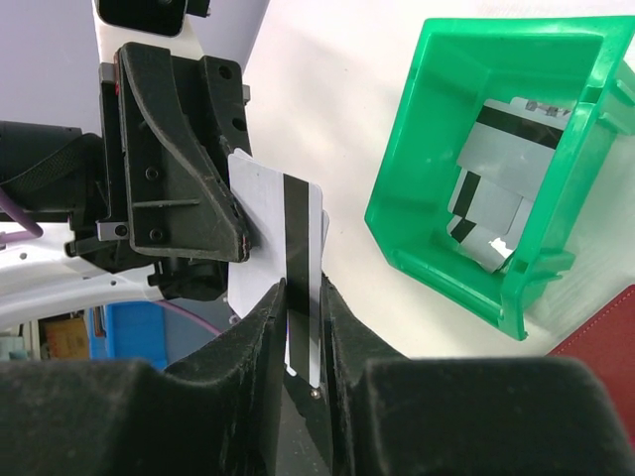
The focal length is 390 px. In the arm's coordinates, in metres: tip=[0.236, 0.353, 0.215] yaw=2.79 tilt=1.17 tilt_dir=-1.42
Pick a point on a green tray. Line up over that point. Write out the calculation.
Green tray: pixel (417, 249)
Spot straight below the gripper: (517, 278)
Gap right in the image ~ -0.066 m
Gap up in the image ~ 0.023 m
Image right, in the arm's axes = (cos(yaw), sin(yaw)) = (cos(2.79), sin(2.79)) = (-0.939, 0.344)
Image up, in the arm's axes = (-sin(yaw), cos(yaw)) = (-0.344, -0.939)
Move = gap right * image right + gap up * image up = -0.066 * (-0.939, 0.344) + 0.023 * (-0.344, -0.939) = (0.054, -0.044) m
New position = tip + move = (0.236, 0.353) + (0.054, -0.044) = (0.290, 0.309) m
Length of the move = sqrt(0.054**2 + (-0.044)**2) = 0.070 m
Lined up before the move (within 0.02 m)? 0.070 >= 0.02, so no
